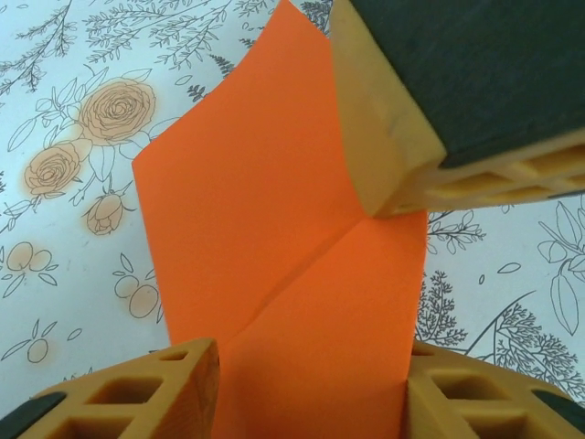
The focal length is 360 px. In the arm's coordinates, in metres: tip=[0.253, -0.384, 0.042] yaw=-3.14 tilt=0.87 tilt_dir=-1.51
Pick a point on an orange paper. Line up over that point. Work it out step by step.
Orange paper: pixel (320, 336)
Where the gripper would land: (295, 353)
Offset right in the picture ~ 0.006 m
Offset up in the picture ~ 0.003 m
Picture right, in the arm's axes = (cos(yaw), sin(yaw)) = (cos(-3.14), sin(-3.14)) = (-1.000, -0.002)
Picture up, in the arm's axes = (-sin(yaw), cos(yaw)) = (0.002, -1.000)
Move = offset right * picture right + offset up * picture up = 0.006 * (-1.000, -0.002) + 0.003 * (0.002, -1.000) = (-0.006, -0.003) m
Goal = tip + move = (0.253, -0.384) + (-0.006, -0.003) = (0.247, -0.387) m
Distance to move = sqrt((-0.006)**2 + (-0.003)**2) = 0.007 m
Lined up to begin with (within 0.02 m)? 0.007 < 0.02, so yes
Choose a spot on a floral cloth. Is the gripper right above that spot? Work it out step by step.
Floral cloth: pixel (98, 75)
Where the gripper would land: (295, 353)
Offset right in the picture ~ -0.106 m
Offset up in the picture ~ 0.142 m
Picture right, in the arm's axes = (cos(yaw), sin(yaw)) = (cos(-3.14), sin(-3.14)) = (-1.000, -0.002)
Picture up, in the arm's axes = (-sin(yaw), cos(yaw)) = (0.002, -1.000)
Move = offset right * picture right + offset up * picture up = -0.106 * (-1.000, -0.002) + 0.142 * (0.002, -1.000) = (0.106, -0.142) m
Goal = tip + move = (0.253, -0.384) + (0.106, -0.142) = (0.359, -0.526) m
Distance to move = sqrt(0.106**2 + (-0.142)**2) = 0.177 m
Lined up (within 0.02 m)? 0.177 >= 0.02, so no
